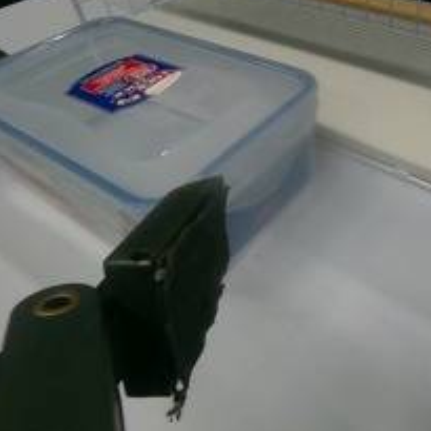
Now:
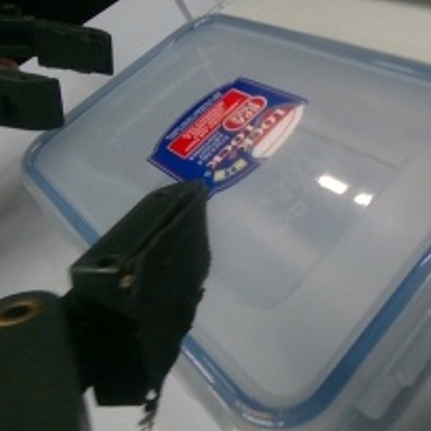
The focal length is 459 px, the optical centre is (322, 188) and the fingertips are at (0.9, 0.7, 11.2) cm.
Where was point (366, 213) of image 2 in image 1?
[216, 124]
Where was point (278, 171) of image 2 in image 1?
[161, 101]
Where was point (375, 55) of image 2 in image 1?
[229, 50]
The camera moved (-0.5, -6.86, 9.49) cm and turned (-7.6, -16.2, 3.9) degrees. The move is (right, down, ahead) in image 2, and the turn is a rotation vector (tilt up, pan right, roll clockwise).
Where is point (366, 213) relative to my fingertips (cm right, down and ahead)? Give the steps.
In image 1: (216, 124)
Lens distortion: small
With the camera's turn undone = (216, 124) rotated by (7.6, 16.2, -3.9) degrees = (340, 66)
Shift in y = 66 − 213 = -147 px
Pixels from centre = 66 − 188 = -122 px
Depth = (focal length × move down − pixels from centre × move ahead) ÷ shift = (459 × (-6.86) − (-122) × 9.49) ÷ (-147) = (-3148.74 − (-1157.78)) ÷ (-147) = -1990.96 ÷ (-147) = 13.5 cm
Right of the camera = (x − centre x) × depth ÷ focal length = (366 − 322) × 13.5 ÷ 459 = 1.3 cm
Down from the camera = (y − centre y) × depth ÷ focal length = (213 − 188) × 13.5 ÷ 459 = 0.7 cm
From the fingertips = (right, down, depth) − fingertips = (1.3, 0.7, 13.5) − (0.9, 0.7, 11.2) = (0.4, 0.0, 2.3) cm
Between the fingers? no
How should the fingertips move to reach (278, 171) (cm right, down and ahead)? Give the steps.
In image 1: (161, 101)
Lens distortion: small
With the camera's turn undone = (161, 101) rotated by (7.6, 16.2, -3.9) degrees = (287, 49)
Shift in y = 49 − 171 = -122 px
Pixels from centre = 49 − 188 = -139 px
Depth = (focal length × move down − pixels from centre × move ahead) ÷ shift = (459 × (-6.86) − (-139) × 9.49) ÷ (-122) = (-3148.74 − (-1319.11)) ÷ (-122) = -1829.63 ÷ (-122) = 15.0 cm
Right of the camera = (x − centre x) × depth ÷ focal length = (278 − 322) × 15.0 ÷ 459 = -1.4 cm
Down from the camera = (y − centre y) × depth ÷ focal length = (171 − 188) × 15.0 ÷ 459 = -0.6 cm
From the fingertips = (right, down, depth) − fingertips = (-1.4, -0.6, 15.0) − (0.9, 0.7, 11.2) = (-2.3, -1.3, 3.8) cm
Between the fingers? no
